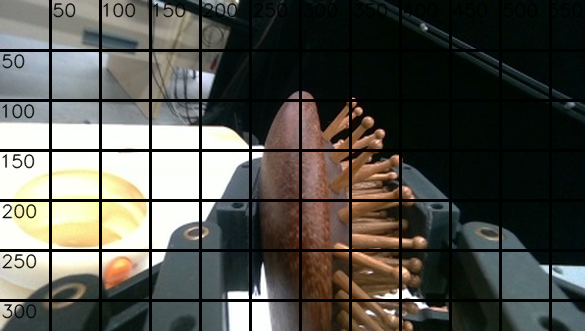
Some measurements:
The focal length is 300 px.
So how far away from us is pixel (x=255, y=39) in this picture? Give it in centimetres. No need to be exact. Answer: ~134 centimetres
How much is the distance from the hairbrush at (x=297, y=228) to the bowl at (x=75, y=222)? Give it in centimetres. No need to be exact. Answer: ~23 centimetres
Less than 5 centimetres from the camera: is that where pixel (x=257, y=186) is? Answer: No
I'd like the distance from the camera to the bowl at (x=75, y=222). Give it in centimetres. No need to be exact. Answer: ~23 centimetres
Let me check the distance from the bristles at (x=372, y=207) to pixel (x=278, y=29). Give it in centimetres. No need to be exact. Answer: ~139 centimetres
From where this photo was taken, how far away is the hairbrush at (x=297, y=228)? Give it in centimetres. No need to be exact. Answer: ~7 centimetres
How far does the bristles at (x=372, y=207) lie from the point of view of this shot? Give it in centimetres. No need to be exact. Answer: ~9 centimetres
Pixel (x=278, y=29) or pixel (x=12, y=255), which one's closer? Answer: Pixel (x=12, y=255)
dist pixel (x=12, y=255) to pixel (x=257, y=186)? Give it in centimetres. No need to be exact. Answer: ~16 centimetres
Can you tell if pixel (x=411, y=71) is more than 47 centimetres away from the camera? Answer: Yes
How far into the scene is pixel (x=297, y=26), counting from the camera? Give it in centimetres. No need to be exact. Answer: ~138 centimetres
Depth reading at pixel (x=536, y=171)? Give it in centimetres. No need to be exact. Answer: ~92 centimetres
